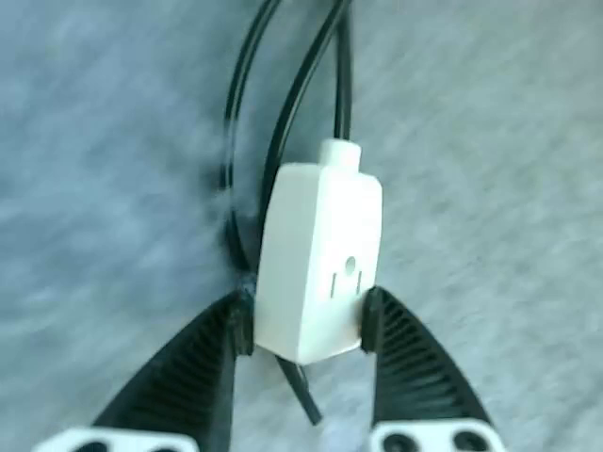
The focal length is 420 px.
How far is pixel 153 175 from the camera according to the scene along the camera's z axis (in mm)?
118

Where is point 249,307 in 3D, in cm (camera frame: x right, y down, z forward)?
(-1.8, 2.3, 12.2)

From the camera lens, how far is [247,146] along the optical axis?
12.5 cm

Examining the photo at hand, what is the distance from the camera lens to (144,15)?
0.112 metres

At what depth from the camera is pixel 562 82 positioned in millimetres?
151

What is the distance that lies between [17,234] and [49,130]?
28mm

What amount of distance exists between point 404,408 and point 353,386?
0.207 feet

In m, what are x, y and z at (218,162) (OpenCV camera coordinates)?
(-0.027, -0.019, 0.123)

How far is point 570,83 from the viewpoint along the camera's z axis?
0.152 meters

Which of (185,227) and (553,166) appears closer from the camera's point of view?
(185,227)

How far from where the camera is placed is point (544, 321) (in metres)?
0.162

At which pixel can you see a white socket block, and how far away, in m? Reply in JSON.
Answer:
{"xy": [316, 249], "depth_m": 0.111}

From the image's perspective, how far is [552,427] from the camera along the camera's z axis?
0.558 ft

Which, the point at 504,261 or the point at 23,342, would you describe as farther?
the point at 504,261

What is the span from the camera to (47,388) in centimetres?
11.8

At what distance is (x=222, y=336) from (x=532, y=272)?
4.64 inches

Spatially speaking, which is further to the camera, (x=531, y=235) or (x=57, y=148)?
(x=531, y=235)

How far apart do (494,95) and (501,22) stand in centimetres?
2.3
